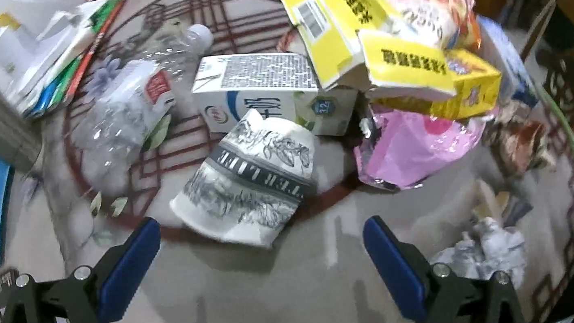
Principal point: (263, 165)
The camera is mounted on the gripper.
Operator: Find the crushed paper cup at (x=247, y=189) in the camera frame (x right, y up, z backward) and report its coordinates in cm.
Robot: (-0.9, -2.4, -14.2)
